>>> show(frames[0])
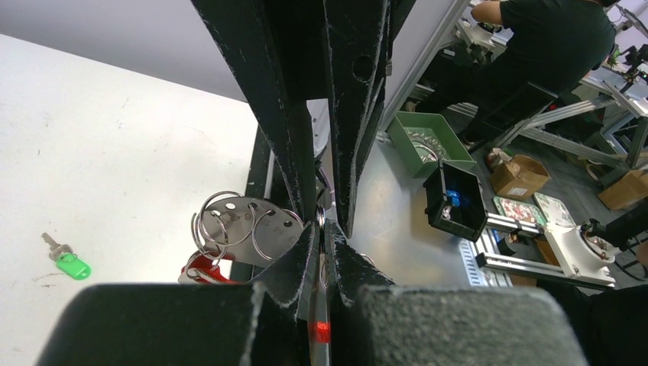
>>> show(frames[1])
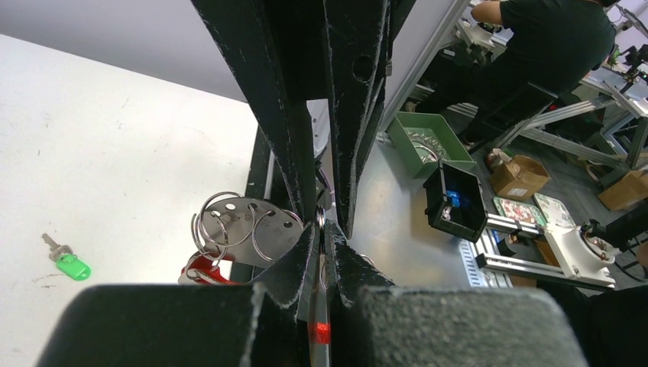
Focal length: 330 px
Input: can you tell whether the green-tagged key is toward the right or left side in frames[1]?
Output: left
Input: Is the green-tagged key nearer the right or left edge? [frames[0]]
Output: left
